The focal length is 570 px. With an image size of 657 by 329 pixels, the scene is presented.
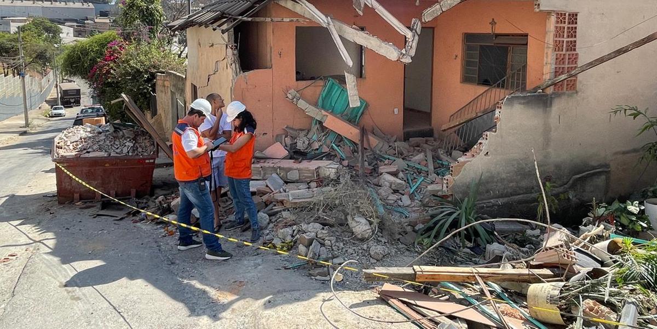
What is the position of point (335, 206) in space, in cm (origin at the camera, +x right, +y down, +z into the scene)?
(9, 57, 759)

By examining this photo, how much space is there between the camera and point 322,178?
8.52 meters

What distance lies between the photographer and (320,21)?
8.41m

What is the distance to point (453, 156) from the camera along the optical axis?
968 cm

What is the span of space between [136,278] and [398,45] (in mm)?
6363

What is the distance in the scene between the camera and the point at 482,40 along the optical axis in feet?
32.8

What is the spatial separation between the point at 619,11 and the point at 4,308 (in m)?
8.90

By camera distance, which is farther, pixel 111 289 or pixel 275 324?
pixel 111 289

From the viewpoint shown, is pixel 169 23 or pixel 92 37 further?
pixel 92 37

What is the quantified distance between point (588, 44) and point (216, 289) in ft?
20.8

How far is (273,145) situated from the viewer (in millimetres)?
9555

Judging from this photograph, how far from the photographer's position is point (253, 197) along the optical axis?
326 inches

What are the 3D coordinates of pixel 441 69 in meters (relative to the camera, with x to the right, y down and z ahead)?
(2.18, -1.83, 10.99)

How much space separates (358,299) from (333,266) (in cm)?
91

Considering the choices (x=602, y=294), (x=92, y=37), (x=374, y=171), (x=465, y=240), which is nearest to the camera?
(x=602, y=294)

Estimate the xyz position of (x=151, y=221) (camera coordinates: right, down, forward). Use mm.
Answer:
(-2678, 859, 8633)

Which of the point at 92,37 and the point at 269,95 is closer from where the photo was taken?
the point at 269,95

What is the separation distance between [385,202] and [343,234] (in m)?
1.18

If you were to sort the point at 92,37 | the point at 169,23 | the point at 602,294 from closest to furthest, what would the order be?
the point at 602,294
the point at 169,23
the point at 92,37

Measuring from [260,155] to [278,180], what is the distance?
1.00 m

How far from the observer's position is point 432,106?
444 inches

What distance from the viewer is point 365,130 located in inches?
395

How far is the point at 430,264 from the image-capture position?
22.4ft
